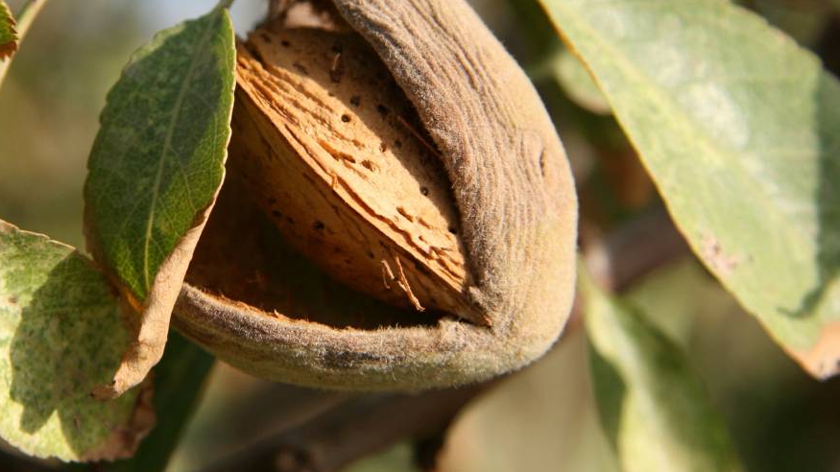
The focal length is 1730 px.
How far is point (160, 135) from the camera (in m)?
0.138
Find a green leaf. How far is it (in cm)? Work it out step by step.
Position in the image: (160, 174)
Endpoints: (115, 394), (188, 21)
Size in pixels = sqrt((188 - 115)**2 + (394 - 21)**2) = 380 px
Physical size ~ 3.0 cm
Distance from the camera = focal length * physical size / size in pixels = 1730 * 3.0 / 380 = 13.7 cm
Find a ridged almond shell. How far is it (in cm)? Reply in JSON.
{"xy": [484, 188], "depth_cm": 13.8}
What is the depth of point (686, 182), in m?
0.152
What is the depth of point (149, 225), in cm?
13.4
